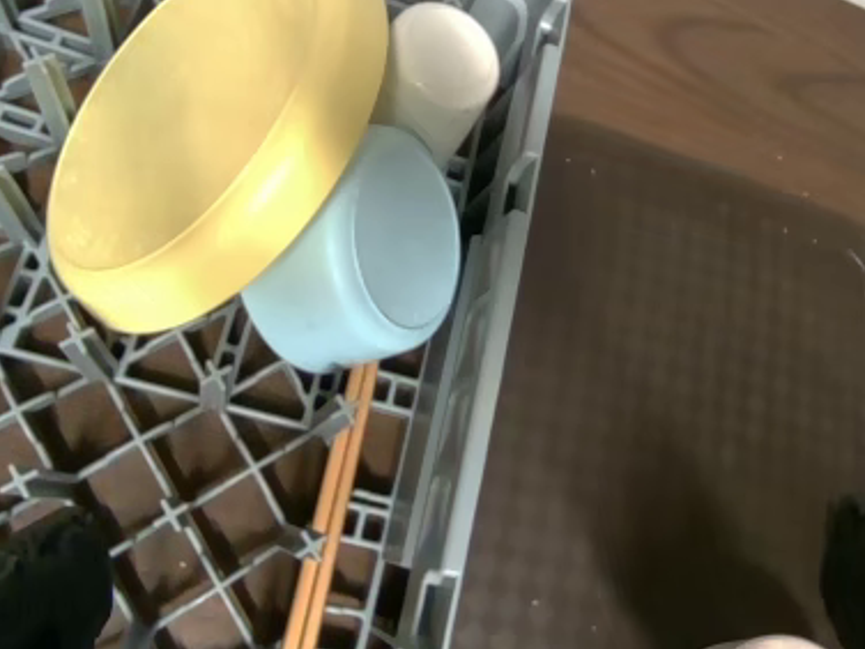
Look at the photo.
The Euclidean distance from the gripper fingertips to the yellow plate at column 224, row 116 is 218 millimeters.
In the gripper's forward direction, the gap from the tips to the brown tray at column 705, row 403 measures 305 millimeters.
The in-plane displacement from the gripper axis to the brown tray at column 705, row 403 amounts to 152 millimeters right and 198 millimeters down.
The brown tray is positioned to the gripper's right.
